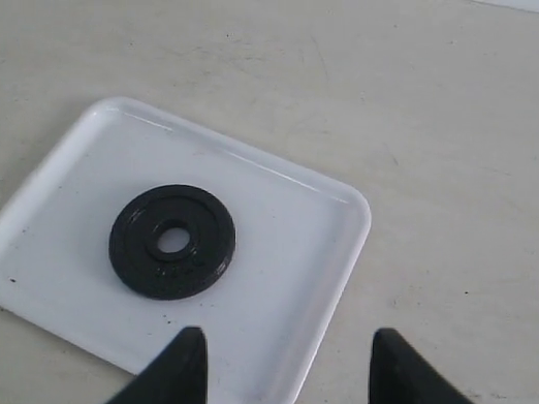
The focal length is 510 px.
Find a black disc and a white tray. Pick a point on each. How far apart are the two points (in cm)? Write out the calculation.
Black disc: at (159, 274), depth ≈ 36.1 cm
White tray: at (39, 262), depth ≈ 37.8 cm
Gap in the image plane ≈ 9.2 cm
Depth gap = 37.8 - 36.1 = 1.7 cm
Distance = sqrt(gap in the image plane^2 + depth gap^2) = sqrt(9.2^2 + 1.7^2) = 9.4 cm
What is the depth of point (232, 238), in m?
0.378
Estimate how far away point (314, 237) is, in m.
0.390
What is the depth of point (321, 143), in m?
0.434
